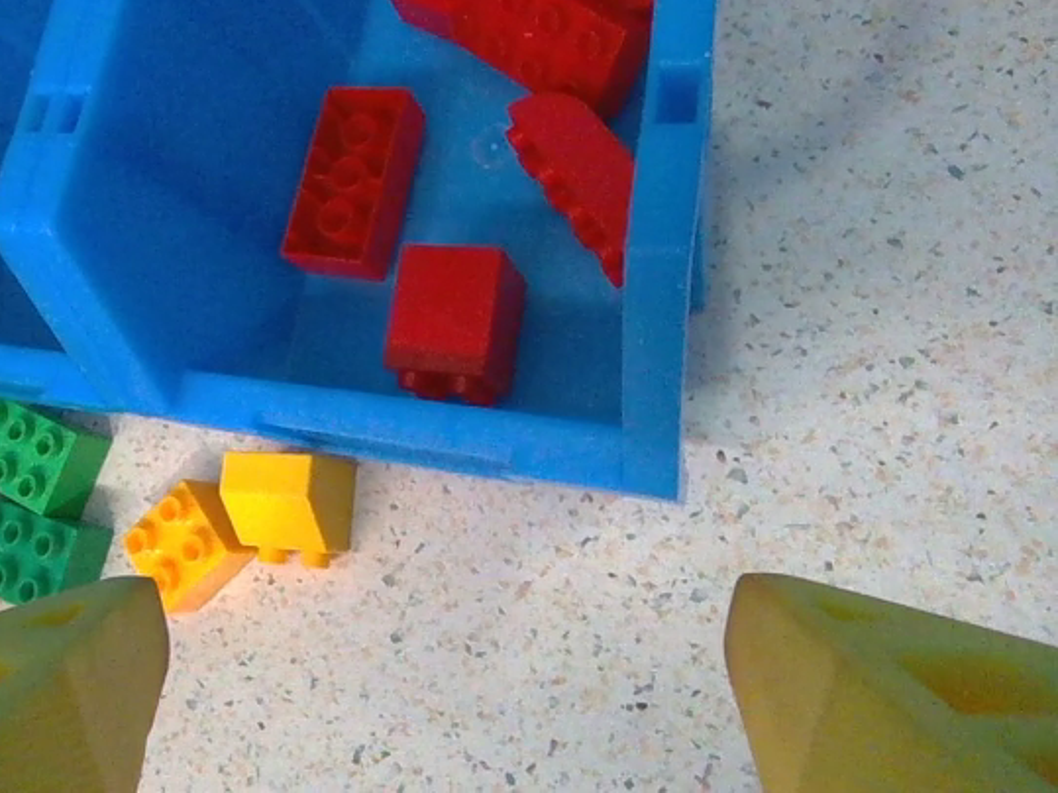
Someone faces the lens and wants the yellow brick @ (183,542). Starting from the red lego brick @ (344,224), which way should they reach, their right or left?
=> right
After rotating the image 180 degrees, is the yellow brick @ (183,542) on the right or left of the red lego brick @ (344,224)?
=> right
